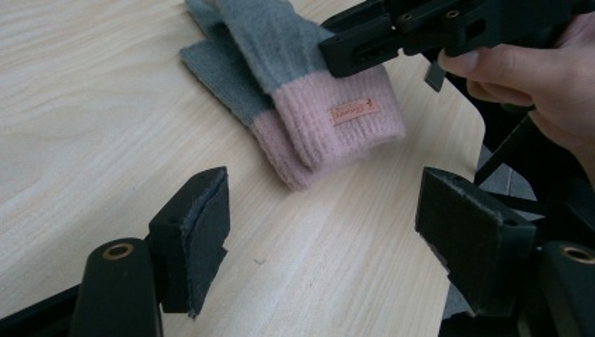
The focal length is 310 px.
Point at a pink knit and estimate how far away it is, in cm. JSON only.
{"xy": [329, 143], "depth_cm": 17.6}
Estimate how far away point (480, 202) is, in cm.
7.4
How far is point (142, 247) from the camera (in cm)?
6.6
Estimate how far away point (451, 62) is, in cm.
15.8
